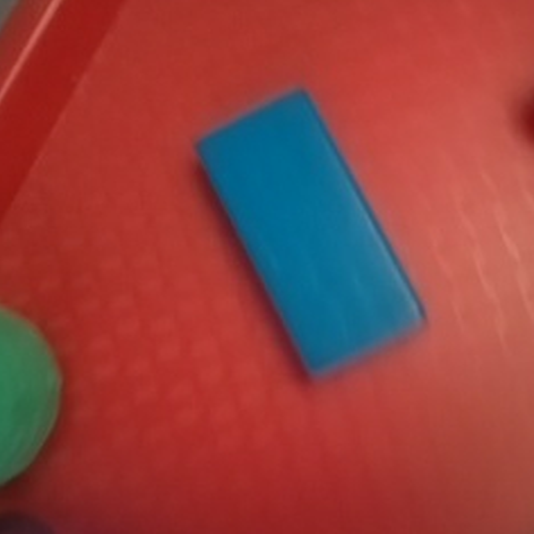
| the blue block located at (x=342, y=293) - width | 3 cm |
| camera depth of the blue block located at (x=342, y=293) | 17 cm |
